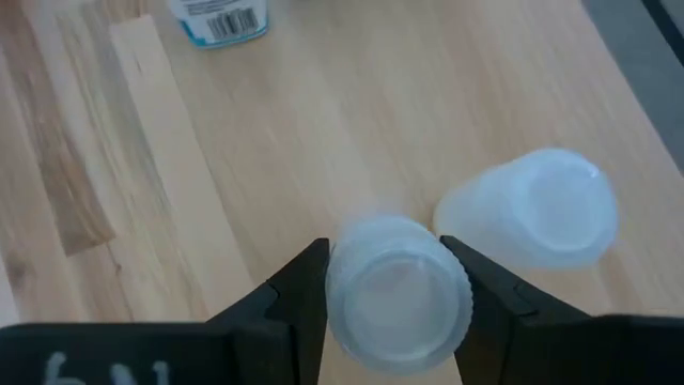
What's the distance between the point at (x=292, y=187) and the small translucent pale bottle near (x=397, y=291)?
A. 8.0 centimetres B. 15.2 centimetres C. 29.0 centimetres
A
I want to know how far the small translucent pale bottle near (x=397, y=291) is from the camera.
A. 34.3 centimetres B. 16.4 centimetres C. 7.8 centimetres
C
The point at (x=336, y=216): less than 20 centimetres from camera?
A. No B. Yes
B
